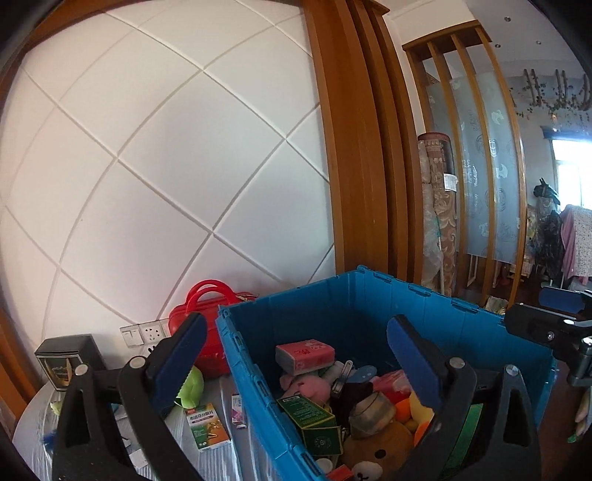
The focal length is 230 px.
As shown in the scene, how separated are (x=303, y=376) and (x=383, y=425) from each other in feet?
0.849

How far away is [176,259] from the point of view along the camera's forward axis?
658 mm

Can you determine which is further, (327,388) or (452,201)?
(452,201)

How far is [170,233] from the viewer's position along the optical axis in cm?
63.8

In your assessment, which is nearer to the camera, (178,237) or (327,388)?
(327,388)

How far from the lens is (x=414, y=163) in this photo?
2.872 ft

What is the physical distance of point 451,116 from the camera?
0.990m

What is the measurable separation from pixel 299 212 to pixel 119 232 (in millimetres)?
637

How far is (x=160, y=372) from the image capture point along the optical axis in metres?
0.065

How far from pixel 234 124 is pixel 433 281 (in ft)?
3.951

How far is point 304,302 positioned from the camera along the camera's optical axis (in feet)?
1.846

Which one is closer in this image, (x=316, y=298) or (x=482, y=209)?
(x=316, y=298)

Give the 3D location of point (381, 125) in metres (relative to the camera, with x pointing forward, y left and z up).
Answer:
(0.778, -0.353, 0.505)

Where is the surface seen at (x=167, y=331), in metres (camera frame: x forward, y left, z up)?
(0.656, 0.439, -0.280)

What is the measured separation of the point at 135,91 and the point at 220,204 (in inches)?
21.03

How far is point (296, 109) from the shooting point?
0.753 meters

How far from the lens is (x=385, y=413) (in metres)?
0.239

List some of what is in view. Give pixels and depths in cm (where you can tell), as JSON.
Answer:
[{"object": "pink tissue packet", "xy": [305, 355], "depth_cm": 45.8}, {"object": "red handbag", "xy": [212, 335]}, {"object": "brown bear plush", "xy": [374, 451]}, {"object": "medicine box", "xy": [207, 426], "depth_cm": 40.3}, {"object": "black box", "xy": [69, 361]}, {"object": "blue plastic bin", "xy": [241, 355], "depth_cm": 30.0}]
